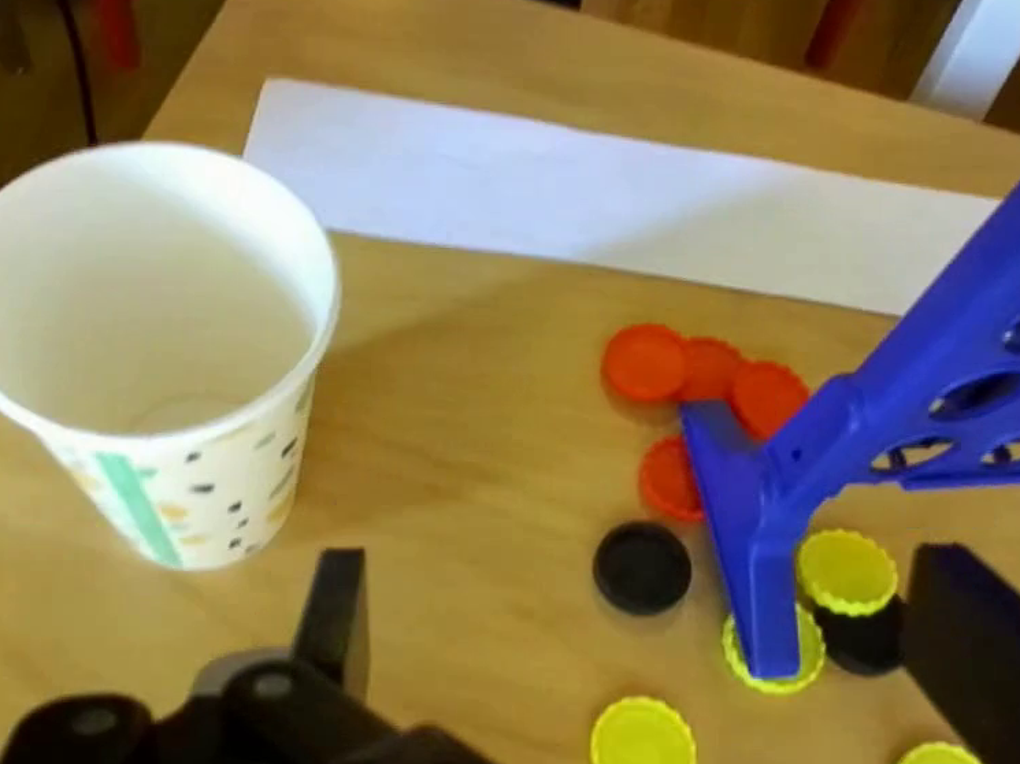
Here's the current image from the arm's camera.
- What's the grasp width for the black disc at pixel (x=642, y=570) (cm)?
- about 3.2 cm
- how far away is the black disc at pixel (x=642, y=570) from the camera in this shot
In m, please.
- about 0.321 m
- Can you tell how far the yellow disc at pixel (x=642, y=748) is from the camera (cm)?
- about 29.7 cm
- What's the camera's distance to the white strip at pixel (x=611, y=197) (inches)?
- about 15.9 in
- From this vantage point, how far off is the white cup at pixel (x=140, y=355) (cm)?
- about 29.5 cm
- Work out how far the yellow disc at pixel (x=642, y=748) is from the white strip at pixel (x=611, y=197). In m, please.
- about 0.218 m
